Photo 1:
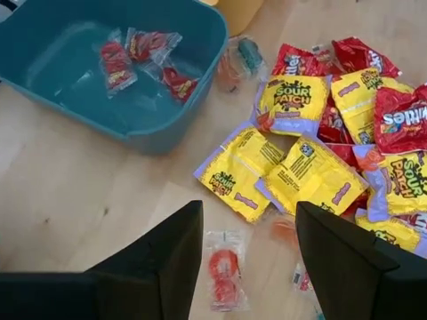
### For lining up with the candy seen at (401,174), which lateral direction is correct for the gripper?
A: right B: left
A

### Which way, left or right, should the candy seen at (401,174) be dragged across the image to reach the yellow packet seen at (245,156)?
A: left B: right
A

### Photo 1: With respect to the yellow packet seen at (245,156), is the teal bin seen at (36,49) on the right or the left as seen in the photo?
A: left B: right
A

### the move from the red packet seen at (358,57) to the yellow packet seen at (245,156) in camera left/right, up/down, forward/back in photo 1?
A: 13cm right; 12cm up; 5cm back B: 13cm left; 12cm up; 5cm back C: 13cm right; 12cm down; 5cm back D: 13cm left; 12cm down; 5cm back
D

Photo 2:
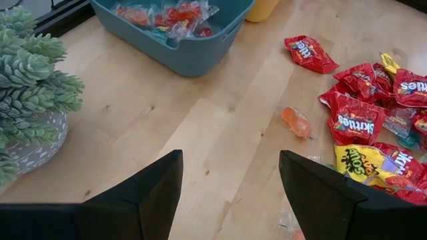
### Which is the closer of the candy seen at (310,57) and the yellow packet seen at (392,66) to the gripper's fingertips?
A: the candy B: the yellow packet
A

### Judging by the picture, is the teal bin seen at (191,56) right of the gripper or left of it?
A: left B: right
A

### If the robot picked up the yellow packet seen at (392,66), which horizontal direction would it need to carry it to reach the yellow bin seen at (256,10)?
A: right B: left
B

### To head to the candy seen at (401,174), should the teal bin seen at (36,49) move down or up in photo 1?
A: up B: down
B

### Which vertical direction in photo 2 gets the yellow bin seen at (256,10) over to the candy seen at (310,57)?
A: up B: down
B

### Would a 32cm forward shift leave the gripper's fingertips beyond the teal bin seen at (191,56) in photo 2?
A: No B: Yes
B

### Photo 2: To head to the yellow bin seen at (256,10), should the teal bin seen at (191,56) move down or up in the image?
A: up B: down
A

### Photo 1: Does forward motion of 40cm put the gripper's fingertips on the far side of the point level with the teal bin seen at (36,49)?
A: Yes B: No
A

